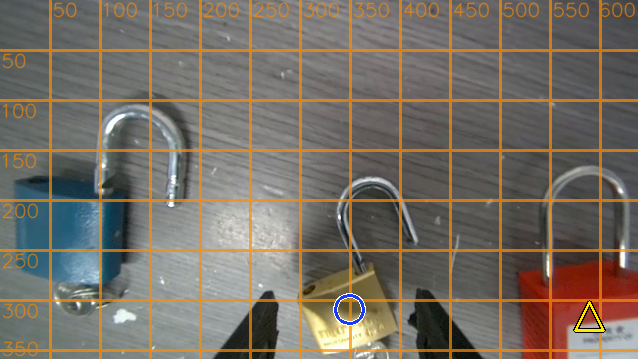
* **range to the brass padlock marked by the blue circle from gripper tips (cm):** 1.0
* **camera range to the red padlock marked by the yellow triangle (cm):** 9.0
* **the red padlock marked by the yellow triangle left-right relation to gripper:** right
